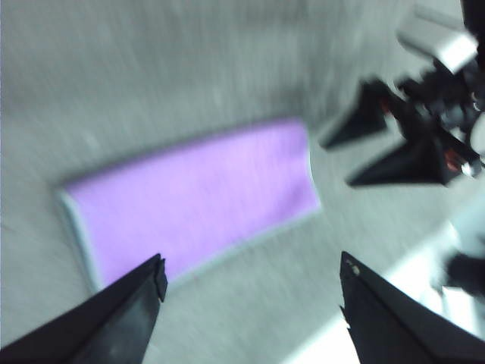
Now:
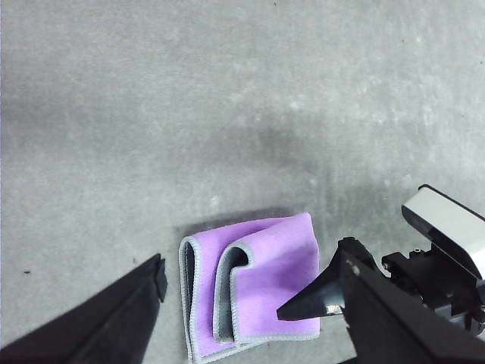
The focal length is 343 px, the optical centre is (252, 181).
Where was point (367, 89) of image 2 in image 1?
out of view
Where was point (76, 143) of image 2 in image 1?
out of view
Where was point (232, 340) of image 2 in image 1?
hidden
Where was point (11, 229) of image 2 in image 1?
out of view
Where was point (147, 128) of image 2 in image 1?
out of view
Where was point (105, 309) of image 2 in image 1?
on the gripper
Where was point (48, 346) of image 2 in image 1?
on the gripper
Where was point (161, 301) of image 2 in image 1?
on the gripper
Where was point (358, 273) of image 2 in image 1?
on the gripper
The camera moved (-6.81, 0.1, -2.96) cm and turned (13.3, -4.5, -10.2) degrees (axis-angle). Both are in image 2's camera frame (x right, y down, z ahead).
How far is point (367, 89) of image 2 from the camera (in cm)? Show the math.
Same point in image 1: out of view, so can't triangulate
Estimated depth ≈ 45.6 cm
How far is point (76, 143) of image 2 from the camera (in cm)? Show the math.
Same point in image 1: out of view, so can't triangulate
Estimated depth ≈ 26.9 cm
